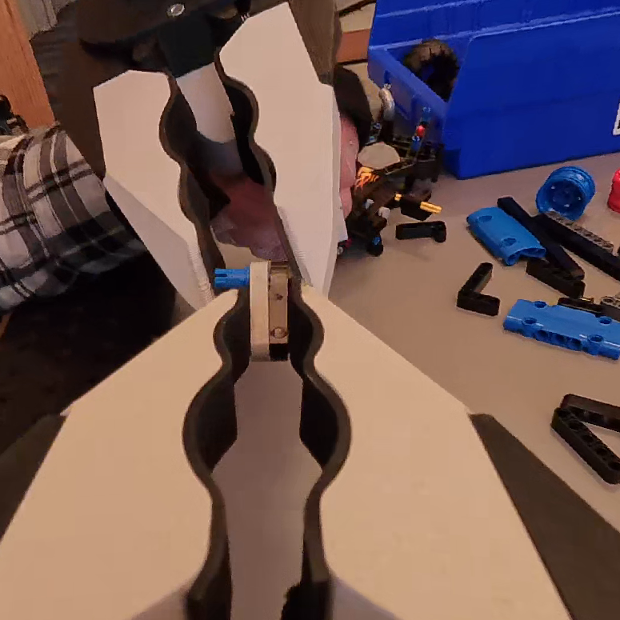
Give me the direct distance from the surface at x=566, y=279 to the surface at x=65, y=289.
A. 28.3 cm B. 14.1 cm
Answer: A
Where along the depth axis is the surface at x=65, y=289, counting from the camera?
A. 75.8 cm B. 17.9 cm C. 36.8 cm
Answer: C
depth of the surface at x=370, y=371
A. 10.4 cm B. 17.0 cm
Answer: A
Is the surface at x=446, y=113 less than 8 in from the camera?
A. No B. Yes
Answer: A
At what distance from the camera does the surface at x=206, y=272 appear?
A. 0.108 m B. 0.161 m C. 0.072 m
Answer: B
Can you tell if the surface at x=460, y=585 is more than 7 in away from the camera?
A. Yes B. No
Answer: B
